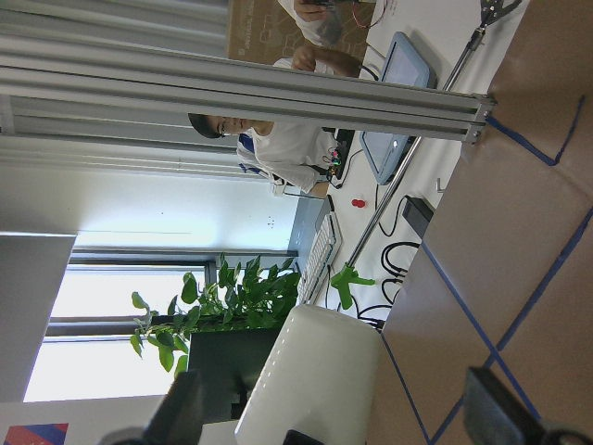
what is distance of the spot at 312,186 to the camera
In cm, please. 180.9 centimeters
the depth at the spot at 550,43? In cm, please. 50.8 centimeters
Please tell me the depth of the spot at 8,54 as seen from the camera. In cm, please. 44.4 centimeters
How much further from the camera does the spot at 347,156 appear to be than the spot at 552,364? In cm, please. 82.0 centimeters
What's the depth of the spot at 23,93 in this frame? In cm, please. 46.3 centimeters
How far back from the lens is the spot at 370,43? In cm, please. 118.8 centimeters
